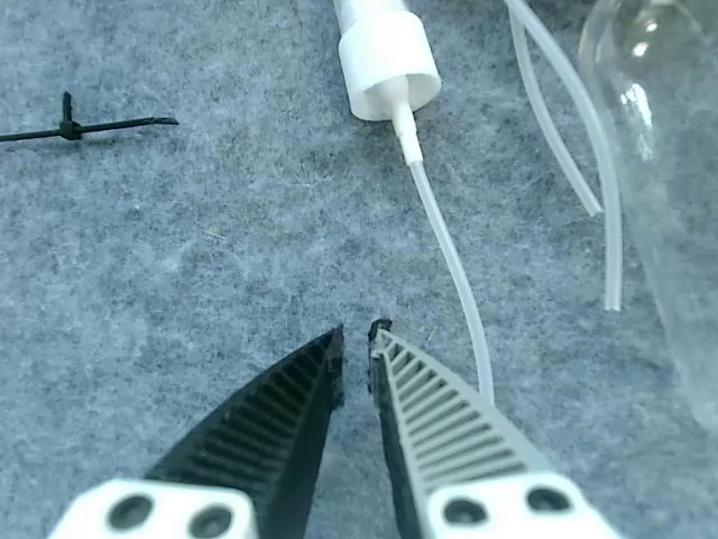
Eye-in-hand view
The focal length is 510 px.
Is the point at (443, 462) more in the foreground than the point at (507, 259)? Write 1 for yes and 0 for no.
1
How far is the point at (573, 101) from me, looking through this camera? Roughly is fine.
The point at (573, 101) lies at roughly 13 centimetres from the camera.
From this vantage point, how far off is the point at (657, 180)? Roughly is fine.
The distance from the camera to the point at (657, 180) comes out to 12 centimetres.
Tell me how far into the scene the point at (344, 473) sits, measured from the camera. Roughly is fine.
The point at (344, 473) lies at roughly 14 centimetres from the camera.
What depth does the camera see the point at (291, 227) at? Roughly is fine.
From the viewpoint of this photo, the point at (291, 227) is 14 centimetres away.
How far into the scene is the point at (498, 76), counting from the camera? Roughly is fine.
The point at (498, 76) has a depth from the camera of 13 centimetres.
